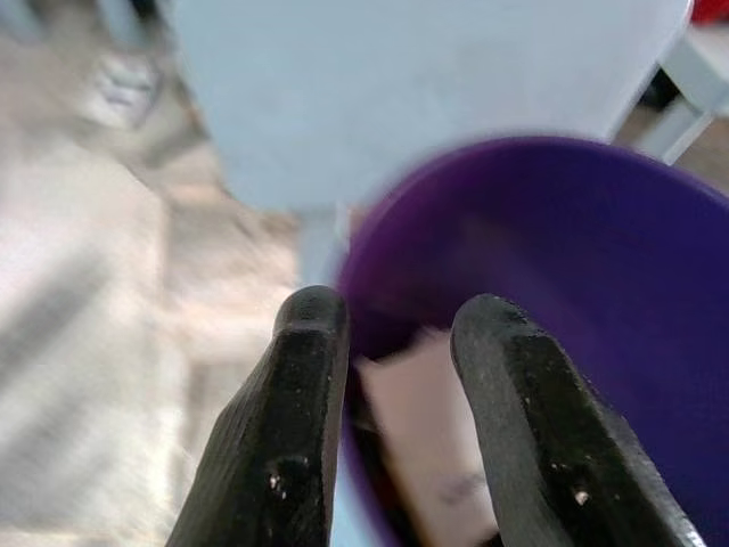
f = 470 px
(1) Compute the depth of the point at (410, 497) in camera coordinates.
Solution: 13.7 inches
(2) What's the z-distance of the point at (469, 328) from the camera?
Solution: 3.7 inches
(3) Verify: the point at (147, 87) has smaller depth from the camera than the point at (656, 206). True or false?
Solution: false
(4) Between the point at (519, 76) and the point at (656, 206), what's the distance?
Solution: 5.9 inches
(5) Report the point-to-point distance between the point at (410, 497) and the point at (469, 328).
Solution: 11.8 inches
